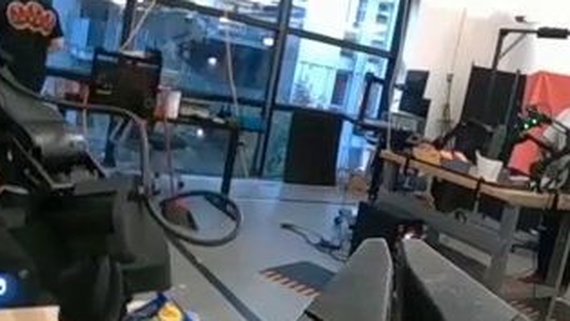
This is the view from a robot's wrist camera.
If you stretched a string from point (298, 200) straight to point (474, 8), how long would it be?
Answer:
~7.4 feet
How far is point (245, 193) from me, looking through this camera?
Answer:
~17.1 feet
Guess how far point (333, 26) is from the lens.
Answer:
~17.1 feet
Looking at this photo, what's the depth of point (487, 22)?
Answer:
~16.5 feet
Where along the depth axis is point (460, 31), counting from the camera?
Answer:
~16.7 feet
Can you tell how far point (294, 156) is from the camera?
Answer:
~17.4 feet
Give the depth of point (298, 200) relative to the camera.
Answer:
~17.2 feet
